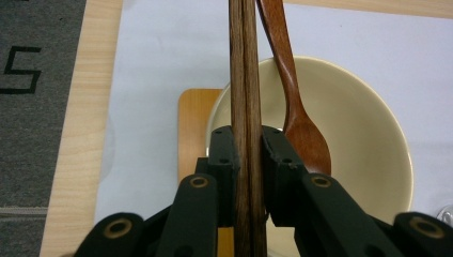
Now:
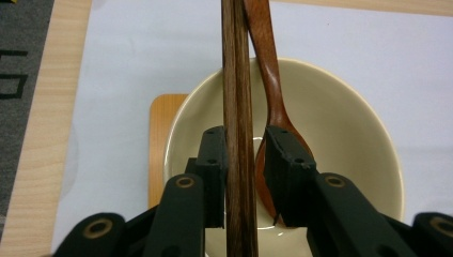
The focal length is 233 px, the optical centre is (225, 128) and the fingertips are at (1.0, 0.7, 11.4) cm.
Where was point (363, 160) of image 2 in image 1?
[377, 150]
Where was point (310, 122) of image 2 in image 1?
[327, 116]
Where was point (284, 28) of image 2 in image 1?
[300, 29]
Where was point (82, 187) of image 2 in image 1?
[119, 171]
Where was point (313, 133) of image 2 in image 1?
[331, 127]
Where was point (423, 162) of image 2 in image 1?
[430, 156]
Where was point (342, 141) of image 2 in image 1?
[357, 134]
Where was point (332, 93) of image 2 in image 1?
[348, 89]
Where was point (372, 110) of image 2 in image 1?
[386, 105]
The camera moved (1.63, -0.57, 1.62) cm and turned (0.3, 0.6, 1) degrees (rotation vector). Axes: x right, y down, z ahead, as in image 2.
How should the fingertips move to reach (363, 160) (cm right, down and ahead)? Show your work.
Match in image 1: (377, 150)
Lens distortion: small
With the camera's turn undone = (377, 150) rotated by (-0.3, -0.6, -1) degrees = (374, 148)
Parallax in y = 148 − 160 = -12 px
Pixels from centre = 148 − 128 = 20 px
Depth = (focal length × move down − pixels from centre × move ahead) ÷ parallax = (233 × (-0.57) − 20 × 1.62) ÷ (-12) = (-132.81 − 32.4) ÷ (-12) = -165.21 ÷ (-12) = 13.8 cm
Right of the camera = (x − centre x) × depth ÷ focal length = (363 − 225) × 13.8 ÷ 233 = 8.2 cm
Down from the camera = (y − centre y) × depth ÷ focal length = (160 − 128) × 13.8 ÷ 233 = 1.9 cm
Offset = (right, down, depth) − fingertips = (8.2, 1.9, 13.8) − (1.0, 0.7, 11.4) = (7.2, 1.2, 2.4) cm
Between the fingers? no
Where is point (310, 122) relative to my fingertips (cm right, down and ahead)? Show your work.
Match in image 1: (327, 116)
Lens distortion: small
With the camera's turn undone = (327, 116) rotated by (-0.3, -0.6, -1) degrees = (324, 116)
Parallax in x = 324 − 310 = 14 px
Pixels from centre = 324 − 225 = 99 px
Depth = (focal length × move right − pixels from centre × move ahead) ÷ parallax = (233 × 1.63 − 99 × 1.62) ÷ 14 = (379.79 − 160.38) ÷ 14 = 219.41 ÷ 14 = 15.7 cm
Right of the camera = (x − centre x) × depth ÷ focal length = (310 − 225) × 15.7 ÷ 233 = 5.7 cm
Down from the camera = (y − centre y) × depth ÷ focal length = (122 − 128) × 15.7 ÷ 233 = -0.4 cm
Offset = (right, down, depth) − fingertips = (5.7, -0.4, 15.7) − (1.0, 0.7, 11.4) = (4.7, -1.1, 4.3) cm
Between the fingers? no
